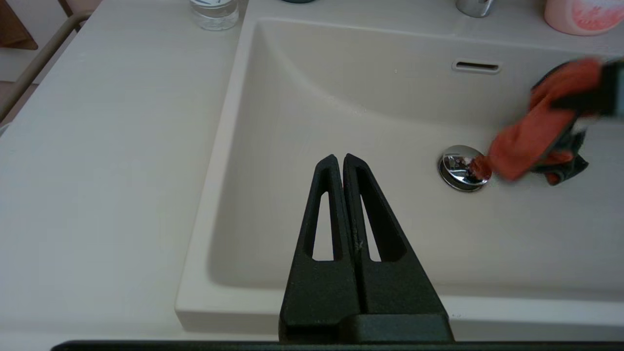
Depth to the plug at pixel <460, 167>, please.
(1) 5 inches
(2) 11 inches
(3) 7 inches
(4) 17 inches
(4) 17 inches
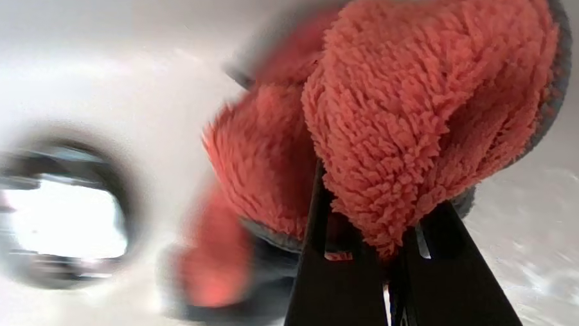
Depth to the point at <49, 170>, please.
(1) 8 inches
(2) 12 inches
(1) 8 inches
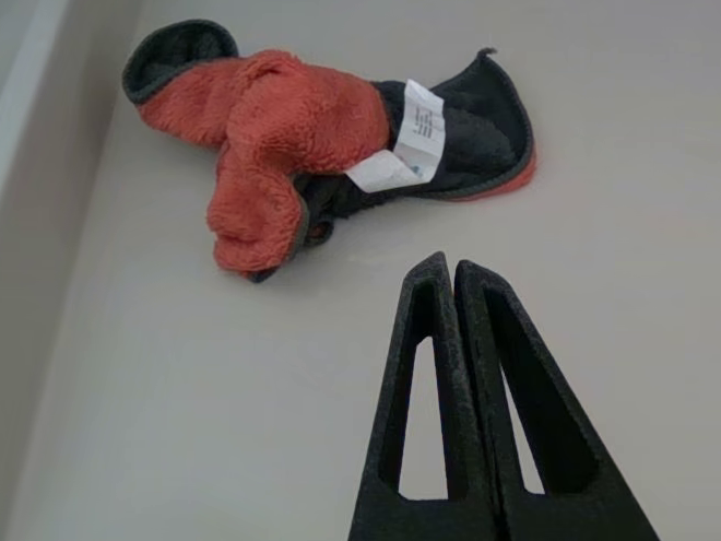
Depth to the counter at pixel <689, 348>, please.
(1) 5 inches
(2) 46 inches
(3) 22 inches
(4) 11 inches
(4) 11 inches
